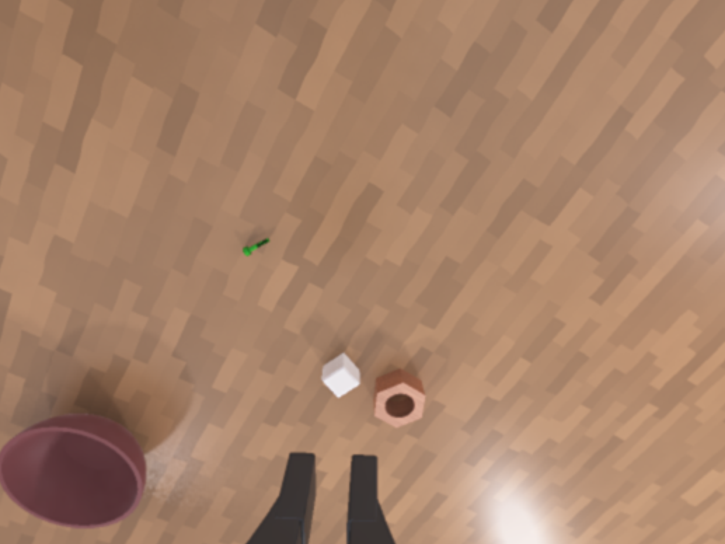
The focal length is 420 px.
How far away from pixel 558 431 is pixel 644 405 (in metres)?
0.064

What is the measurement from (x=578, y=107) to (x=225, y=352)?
25.7cm

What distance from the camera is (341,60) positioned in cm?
21.8

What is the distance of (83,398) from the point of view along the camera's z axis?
0.948 ft

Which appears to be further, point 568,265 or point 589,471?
point 589,471

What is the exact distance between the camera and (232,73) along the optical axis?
219 millimetres

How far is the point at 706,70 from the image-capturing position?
0.225 meters

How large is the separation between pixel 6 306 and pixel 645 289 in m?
0.403

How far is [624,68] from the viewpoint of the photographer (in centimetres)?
22.3

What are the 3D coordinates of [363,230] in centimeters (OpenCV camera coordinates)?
(0.1, -2.4, 25.1)

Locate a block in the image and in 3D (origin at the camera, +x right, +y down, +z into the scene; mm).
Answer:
(341,375), at (-13, 66, 267)

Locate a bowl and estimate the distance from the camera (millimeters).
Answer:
(75, 471), 303 millimeters

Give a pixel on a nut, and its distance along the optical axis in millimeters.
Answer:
[398,408], 291 millimeters

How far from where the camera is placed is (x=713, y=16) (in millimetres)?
216

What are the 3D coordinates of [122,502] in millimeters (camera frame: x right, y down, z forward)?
(-168, 162, 293)

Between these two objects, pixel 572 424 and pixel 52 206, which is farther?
pixel 572 424

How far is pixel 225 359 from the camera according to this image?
28.1 cm

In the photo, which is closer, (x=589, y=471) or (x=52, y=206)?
(x=52, y=206)

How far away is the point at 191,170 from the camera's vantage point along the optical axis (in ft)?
0.774

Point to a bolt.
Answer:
(248, 250)

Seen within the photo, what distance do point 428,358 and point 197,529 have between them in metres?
0.240
